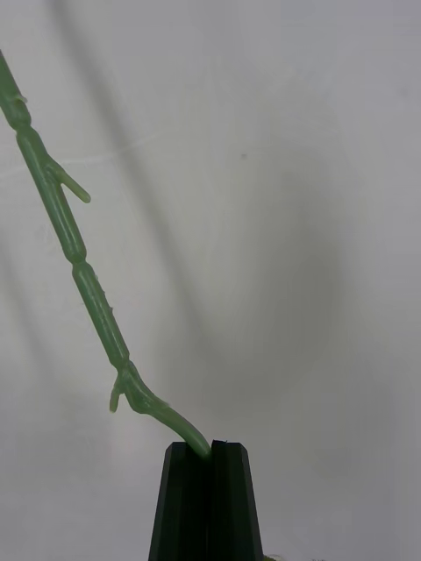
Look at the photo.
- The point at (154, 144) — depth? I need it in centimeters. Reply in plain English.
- Its depth is about 13.8 centimetres.
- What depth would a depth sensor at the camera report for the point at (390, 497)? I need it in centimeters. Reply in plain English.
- Looks like 21.8 centimetres.
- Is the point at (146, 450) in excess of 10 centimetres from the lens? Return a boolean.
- true
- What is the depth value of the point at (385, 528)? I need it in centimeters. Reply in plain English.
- About 22.4 centimetres.
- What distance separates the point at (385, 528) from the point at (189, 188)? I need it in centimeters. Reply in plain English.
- I'd say 25.1 centimetres.
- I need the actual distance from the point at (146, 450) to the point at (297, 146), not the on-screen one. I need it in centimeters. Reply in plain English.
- Estimated: 16.4 centimetres.
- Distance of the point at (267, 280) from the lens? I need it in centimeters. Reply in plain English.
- I'd say 16.3 centimetres.
